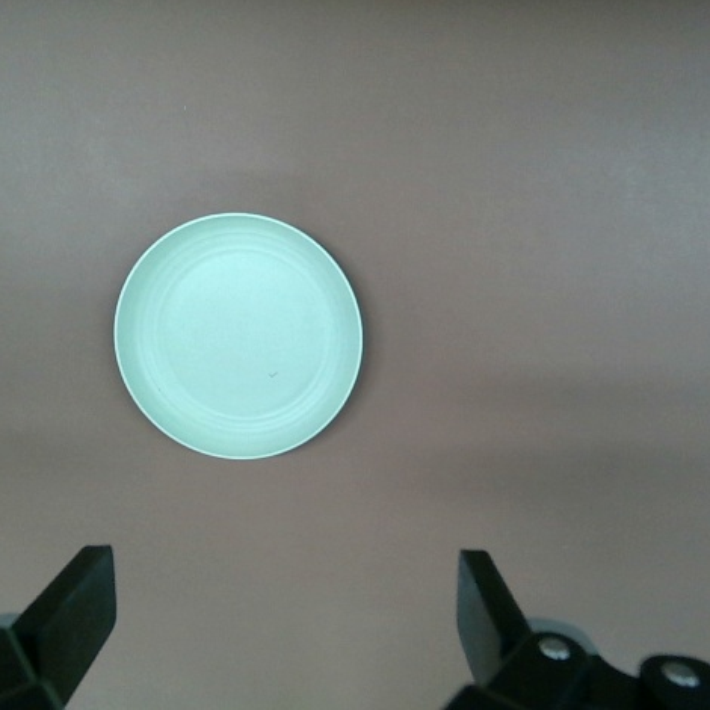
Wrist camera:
Prompt: Would a move to the left bring the gripper in line with the green plate located at [240, 337]?
Response: Yes.

Prompt: What forward distance along the gripper's axis separates the fingertips from the green plate located at [240, 337]?
Response: 39.1 centimeters.

Prompt: Where is the green plate located at [240, 337] vertically relative to where my hand is pointing, in the wrist camera image?
Response: Up: 2.6 centimeters.

